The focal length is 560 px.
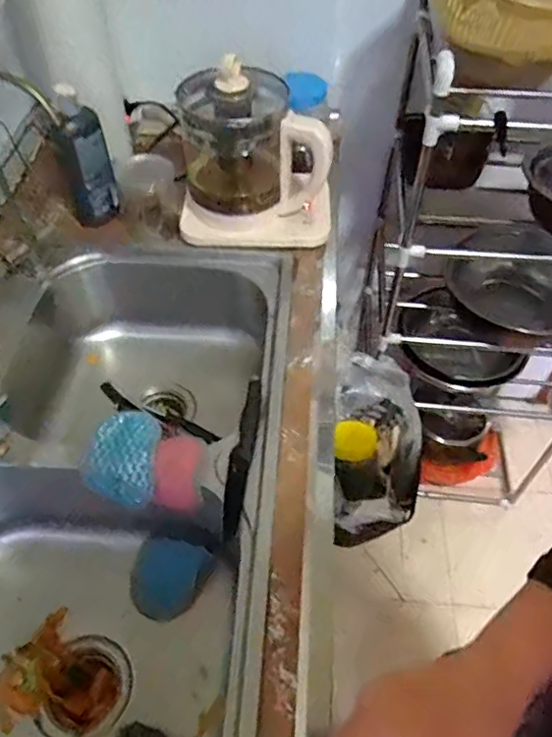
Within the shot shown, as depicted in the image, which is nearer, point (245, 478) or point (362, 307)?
point (245, 478)

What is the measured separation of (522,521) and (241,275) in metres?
1.02

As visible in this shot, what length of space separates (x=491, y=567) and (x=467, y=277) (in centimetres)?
72.6

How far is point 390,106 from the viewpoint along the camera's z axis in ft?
3.62

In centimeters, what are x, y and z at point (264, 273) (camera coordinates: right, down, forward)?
(-1.7, -14.3, 84.1)

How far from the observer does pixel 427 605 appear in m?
1.29

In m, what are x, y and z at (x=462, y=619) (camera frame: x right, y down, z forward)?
(0.423, 0.571, 1.273)

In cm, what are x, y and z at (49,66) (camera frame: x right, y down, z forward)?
(-33.8, -45.1, 83.5)

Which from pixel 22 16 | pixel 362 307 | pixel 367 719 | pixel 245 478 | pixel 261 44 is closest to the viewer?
pixel 367 719

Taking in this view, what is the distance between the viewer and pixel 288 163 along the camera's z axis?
80.5 cm

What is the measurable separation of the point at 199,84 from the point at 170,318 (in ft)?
1.14

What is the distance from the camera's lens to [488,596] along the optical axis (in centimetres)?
129.3

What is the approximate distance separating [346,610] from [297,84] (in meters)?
1.09

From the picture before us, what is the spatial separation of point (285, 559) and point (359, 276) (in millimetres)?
902

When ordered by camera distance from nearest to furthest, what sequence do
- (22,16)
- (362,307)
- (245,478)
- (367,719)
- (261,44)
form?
1. (367,719)
2. (245,478)
3. (22,16)
4. (261,44)
5. (362,307)

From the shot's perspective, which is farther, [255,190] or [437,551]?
[437,551]

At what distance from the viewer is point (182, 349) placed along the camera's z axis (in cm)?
93.8

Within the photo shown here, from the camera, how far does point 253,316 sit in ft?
2.93

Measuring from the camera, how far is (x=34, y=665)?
0.67m

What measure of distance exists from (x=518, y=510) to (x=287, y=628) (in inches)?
42.83

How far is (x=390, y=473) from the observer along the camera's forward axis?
835mm

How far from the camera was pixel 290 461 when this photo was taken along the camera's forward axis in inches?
24.52

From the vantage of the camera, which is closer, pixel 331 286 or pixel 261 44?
pixel 331 286
